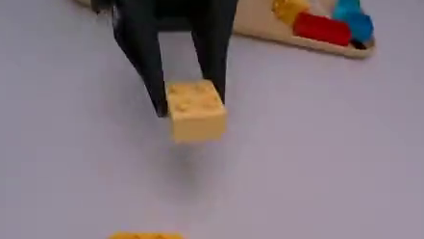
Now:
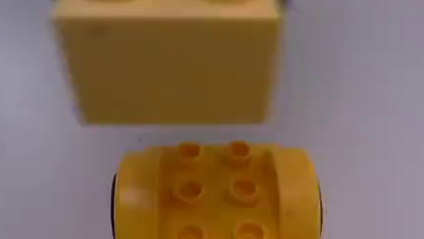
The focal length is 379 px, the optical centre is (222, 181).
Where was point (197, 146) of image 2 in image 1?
[141, 238]
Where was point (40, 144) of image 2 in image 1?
[46, 212]
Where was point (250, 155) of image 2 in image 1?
out of view
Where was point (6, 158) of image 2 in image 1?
[26, 221]
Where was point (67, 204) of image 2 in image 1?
out of view
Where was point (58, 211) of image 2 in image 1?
out of view
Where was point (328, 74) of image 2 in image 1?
[224, 166]
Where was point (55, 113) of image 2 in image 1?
[52, 187]
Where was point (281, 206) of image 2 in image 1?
out of view
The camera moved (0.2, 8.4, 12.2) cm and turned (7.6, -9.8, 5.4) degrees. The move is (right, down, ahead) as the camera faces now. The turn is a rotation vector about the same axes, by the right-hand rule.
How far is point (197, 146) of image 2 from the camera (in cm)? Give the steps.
In image 1: (141, 238)
Lens distortion: small
Without the rotation = (141, 238) rotated by (-7.6, 9.8, -5.4) degrees = (214, 294)
Parallax in y = 294 − 146 = 148 px
Pixels from centre = 294 − 181 = 113 px
Depth = (focal length × move down − pixels from centre × move ahead) / parallax = (379 × 8.4 − 113 × 12.2) / 148 = (3183.6 − 1378.6) / 148 = 1805 / 148 = 12.2 cm
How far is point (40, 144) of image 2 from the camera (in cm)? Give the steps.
In image 1: (46, 212)
Lens distortion: small
Without the rotation = (46, 212) rotated by (-7.6, 9.8, -5.4) degrees = (123, 273)
Parallax in y = 273 − 144 = 129 px
Pixels from centre = 273 − 181 = 92 px
Depth = (focal length × move down − pixels from centre × move ahead) / parallax = (379 × 8.4 − 92 × 12.2) / 129 = (3183.6 − 1122.4) / 129 = 2061.2 / 129 = 16.0 cm
